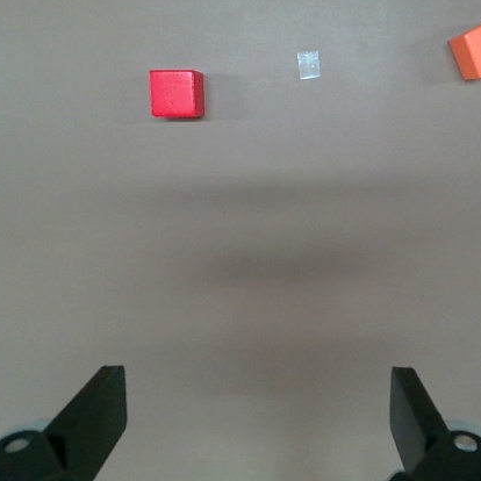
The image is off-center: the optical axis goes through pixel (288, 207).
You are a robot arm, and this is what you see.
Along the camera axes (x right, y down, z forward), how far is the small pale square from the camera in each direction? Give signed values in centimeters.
(2.5, -16.5, 52.1)

